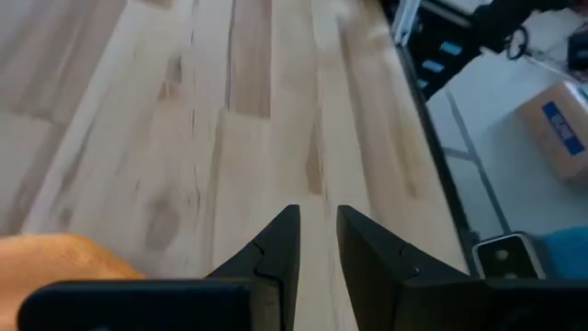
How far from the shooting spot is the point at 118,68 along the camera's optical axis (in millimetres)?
218

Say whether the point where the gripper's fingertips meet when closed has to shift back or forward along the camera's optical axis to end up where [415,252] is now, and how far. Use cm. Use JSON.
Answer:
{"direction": "back", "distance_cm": 4.0}

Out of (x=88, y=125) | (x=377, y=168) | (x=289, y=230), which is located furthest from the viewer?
(x=377, y=168)

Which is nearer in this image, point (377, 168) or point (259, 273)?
point (259, 273)

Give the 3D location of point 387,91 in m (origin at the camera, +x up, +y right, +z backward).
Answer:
(0.089, 0.106, -0.345)

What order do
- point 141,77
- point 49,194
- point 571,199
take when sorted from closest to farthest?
1. point 49,194
2. point 141,77
3. point 571,199

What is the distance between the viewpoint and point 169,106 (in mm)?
220

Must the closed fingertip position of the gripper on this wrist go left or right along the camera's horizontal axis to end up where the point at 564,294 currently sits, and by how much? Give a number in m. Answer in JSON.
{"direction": "right", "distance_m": 0.022}

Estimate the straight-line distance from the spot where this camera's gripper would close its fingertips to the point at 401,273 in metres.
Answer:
0.05

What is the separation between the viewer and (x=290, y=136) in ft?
0.83

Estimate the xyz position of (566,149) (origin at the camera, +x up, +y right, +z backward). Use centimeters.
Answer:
(14.3, 205.1, -223.5)

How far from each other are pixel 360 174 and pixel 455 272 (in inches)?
8.02

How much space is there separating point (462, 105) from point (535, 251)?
239.6 centimetres

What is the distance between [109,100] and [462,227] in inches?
12.32

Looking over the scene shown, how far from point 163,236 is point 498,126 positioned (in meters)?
2.76

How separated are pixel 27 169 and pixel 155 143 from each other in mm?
68

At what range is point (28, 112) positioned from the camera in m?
0.18

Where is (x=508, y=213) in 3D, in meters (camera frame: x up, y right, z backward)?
(-0.278, 1.299, -1.804)

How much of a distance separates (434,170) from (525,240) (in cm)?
10.3

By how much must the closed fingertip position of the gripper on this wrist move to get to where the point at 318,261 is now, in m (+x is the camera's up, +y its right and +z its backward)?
(-0.045, 0.005, -0.096)

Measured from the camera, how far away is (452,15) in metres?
0.51

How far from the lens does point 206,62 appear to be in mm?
256

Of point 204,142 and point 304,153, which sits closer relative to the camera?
point 204,142

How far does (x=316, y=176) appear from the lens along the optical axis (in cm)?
24.2

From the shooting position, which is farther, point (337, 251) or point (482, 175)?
point (482, 175)

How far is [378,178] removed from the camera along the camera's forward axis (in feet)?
0.88

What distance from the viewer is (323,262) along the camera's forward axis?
207mm
